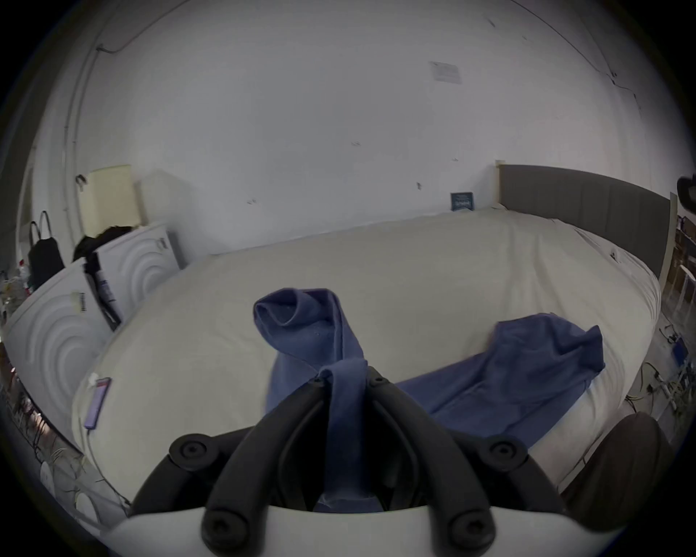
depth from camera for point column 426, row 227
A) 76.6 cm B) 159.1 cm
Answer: A
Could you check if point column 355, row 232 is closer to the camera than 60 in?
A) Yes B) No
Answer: A
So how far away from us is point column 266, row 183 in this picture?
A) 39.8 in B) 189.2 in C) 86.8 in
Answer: A
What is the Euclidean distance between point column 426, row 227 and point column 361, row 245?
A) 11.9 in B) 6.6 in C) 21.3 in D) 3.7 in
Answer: A
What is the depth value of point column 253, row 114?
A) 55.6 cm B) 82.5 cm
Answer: B
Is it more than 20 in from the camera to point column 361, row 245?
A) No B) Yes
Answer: B
